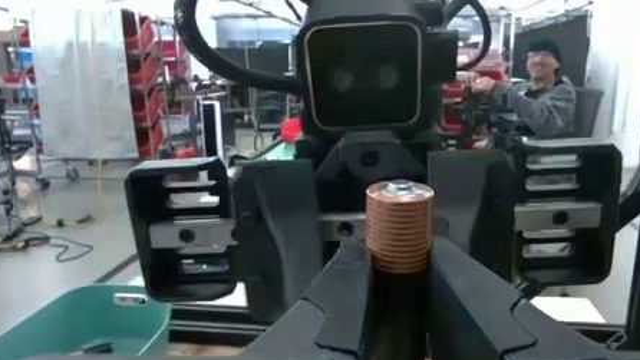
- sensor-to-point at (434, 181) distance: 0.5 feet.
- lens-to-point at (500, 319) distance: 0.2 feet.
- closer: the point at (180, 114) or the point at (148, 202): The point at (148, 202).
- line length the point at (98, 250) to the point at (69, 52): 7.7 feet.
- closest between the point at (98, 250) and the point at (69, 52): The point at (98, 250).
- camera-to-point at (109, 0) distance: 16.4 feet.
